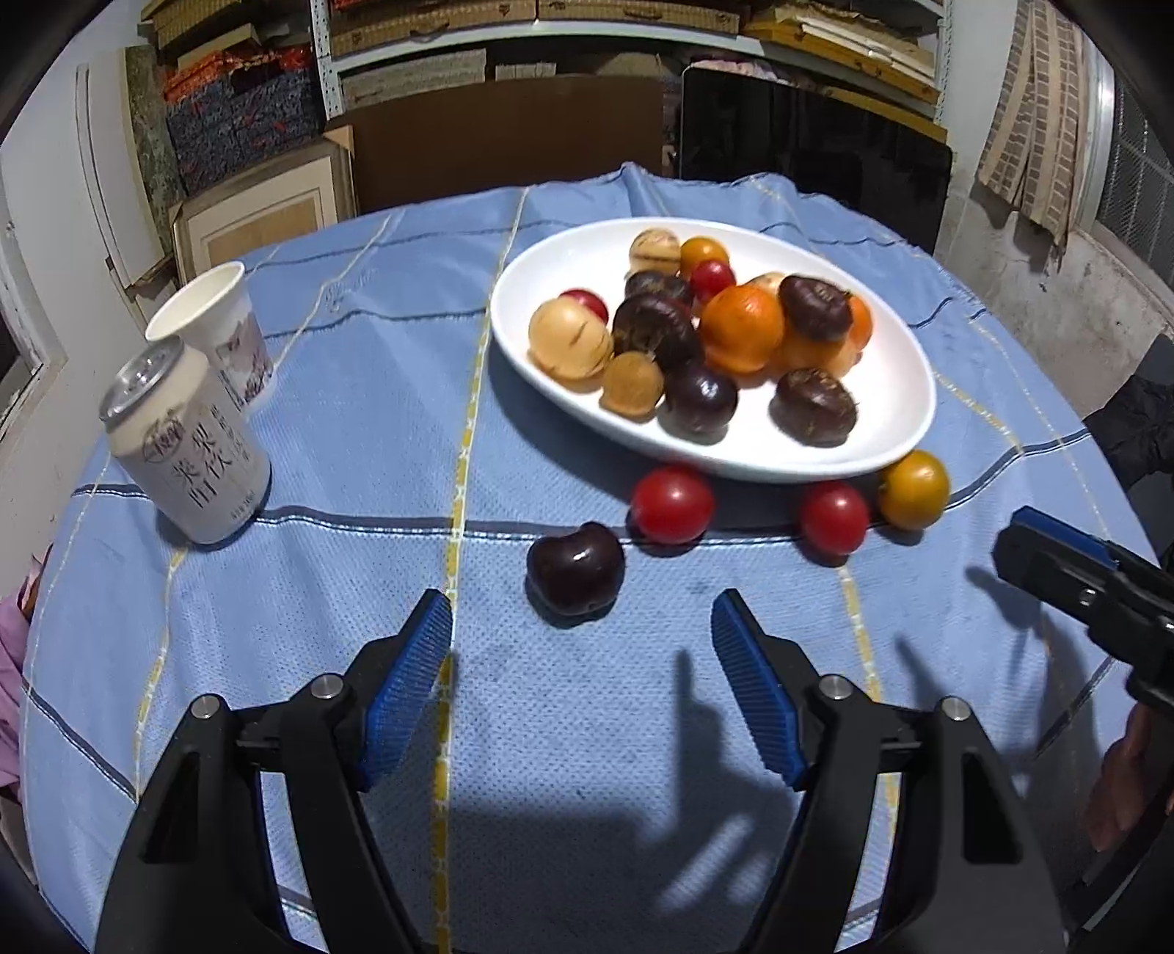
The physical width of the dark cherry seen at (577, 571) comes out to 3 centimetres.
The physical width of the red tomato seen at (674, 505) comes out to 3 centimetres.
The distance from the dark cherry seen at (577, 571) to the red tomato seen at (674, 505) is 4 centimetres.
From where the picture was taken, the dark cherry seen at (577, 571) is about 14 centimetres away.
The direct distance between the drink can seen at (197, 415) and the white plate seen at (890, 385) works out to 35 centimetres.
